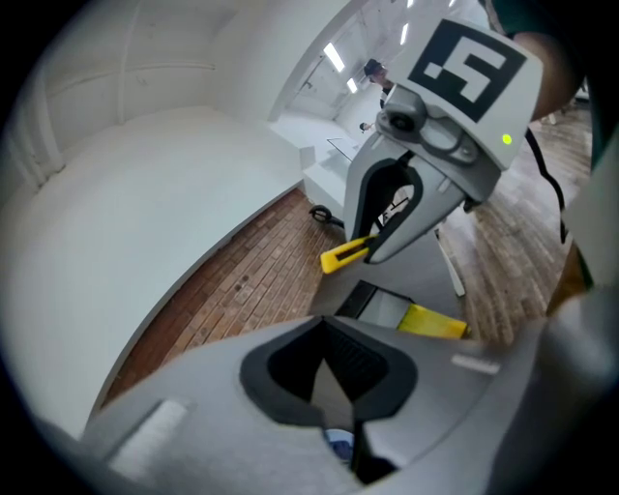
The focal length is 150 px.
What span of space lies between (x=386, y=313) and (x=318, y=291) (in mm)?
667

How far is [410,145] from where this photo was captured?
0.306 ft

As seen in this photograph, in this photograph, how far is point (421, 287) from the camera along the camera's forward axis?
0.406 metres

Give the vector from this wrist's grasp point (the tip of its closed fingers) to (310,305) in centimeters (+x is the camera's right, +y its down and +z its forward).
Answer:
(-3.1, 36.5, 86.2)

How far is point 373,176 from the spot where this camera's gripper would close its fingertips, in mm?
129

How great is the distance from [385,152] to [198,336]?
0.942m

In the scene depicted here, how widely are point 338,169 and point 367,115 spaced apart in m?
4.275

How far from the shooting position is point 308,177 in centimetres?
143.2

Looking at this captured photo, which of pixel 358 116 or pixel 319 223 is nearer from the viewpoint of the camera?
pixel 319 223

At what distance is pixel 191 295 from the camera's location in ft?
1.999

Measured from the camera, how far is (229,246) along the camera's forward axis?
0.859 meters

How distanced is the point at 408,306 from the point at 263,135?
1.811 metres

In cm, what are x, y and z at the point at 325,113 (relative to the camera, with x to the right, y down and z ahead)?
(39.2, -465.6, 412.6)

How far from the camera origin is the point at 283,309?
2.849 ft

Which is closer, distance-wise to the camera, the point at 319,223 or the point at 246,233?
the point at 246,233

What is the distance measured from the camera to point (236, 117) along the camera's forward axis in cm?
131.7

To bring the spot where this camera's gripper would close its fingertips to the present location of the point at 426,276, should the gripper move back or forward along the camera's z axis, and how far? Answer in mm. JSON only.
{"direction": "forward", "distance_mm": 305}

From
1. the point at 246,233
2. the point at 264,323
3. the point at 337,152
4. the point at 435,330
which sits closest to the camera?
the point at 435,330

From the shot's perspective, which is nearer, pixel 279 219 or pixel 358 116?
pixel 279 219

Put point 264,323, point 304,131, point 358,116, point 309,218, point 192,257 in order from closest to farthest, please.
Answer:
point 192,257, point 264,323, point 309,218, point 304,131, point 358,116

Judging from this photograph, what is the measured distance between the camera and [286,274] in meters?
1.005

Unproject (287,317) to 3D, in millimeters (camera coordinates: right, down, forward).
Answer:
(-168, 460, 859)

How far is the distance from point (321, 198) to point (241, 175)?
2.747 ft

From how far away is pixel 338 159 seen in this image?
2401mm

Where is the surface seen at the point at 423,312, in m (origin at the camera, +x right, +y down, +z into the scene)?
(0.294, 0.184, 0.321)

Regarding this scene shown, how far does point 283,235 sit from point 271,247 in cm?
16.8

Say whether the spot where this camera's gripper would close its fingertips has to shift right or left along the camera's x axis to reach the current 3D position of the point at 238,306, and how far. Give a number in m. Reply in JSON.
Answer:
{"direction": "left", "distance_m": 0.433}
